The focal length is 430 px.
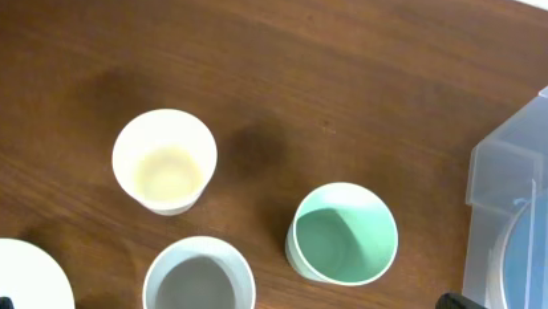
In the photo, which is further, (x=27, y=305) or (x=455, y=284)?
(x=455, y=284)

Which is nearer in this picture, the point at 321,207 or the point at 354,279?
the point at 354,279

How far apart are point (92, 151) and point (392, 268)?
30.2 cm

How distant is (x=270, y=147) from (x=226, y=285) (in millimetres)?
140

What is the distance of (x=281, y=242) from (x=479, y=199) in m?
0.193

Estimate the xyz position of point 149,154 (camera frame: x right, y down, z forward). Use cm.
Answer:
(-10.9, 0.0, 36.8)

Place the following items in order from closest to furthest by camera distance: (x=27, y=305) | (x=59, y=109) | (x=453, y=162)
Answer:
(x=27, y=305) < (x=59, y=109) < (x=453, y=162)

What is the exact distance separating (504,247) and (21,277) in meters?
0.395

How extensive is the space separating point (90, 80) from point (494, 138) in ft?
1.288

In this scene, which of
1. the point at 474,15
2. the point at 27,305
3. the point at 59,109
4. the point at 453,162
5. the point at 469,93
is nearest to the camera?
the point at 27,305

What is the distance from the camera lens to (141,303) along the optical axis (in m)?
0.356

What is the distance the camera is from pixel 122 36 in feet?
1.464

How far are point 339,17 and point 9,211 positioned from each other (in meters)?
0.397

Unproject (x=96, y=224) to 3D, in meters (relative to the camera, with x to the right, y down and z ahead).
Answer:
(-0.160, 0.063, 0.372)

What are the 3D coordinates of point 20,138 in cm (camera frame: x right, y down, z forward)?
(-24.1, -1.5, 38.7)

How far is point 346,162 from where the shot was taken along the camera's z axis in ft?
1.437

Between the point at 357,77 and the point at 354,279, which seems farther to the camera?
the point at 357,77

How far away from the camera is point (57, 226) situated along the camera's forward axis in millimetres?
365

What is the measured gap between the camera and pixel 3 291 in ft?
1.098

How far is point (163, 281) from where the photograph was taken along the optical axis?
361 mm

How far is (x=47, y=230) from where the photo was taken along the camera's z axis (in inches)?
14.27

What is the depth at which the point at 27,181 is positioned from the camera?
0.374m

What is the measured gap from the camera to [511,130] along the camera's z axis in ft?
1.285
